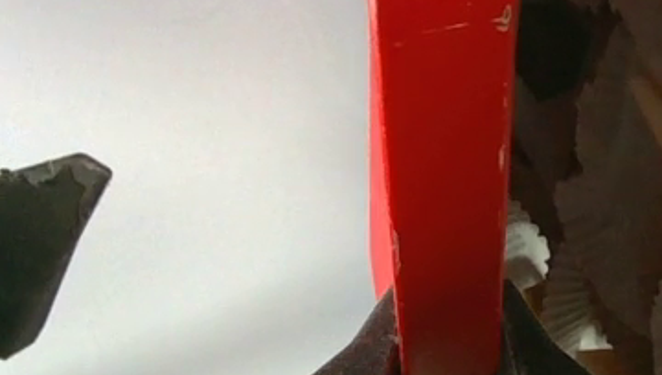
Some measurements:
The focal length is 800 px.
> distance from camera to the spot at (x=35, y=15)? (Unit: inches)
That's 20.4 in.
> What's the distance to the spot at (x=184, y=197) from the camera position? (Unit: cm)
That's 60.1 cm.
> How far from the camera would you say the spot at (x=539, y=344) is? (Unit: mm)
It's 104 mm away.
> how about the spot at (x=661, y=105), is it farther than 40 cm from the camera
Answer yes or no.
no
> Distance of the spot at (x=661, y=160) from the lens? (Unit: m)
The depth is 0.205 m.
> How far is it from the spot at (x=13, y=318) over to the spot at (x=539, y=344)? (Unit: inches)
Best guess: 8.9 in.
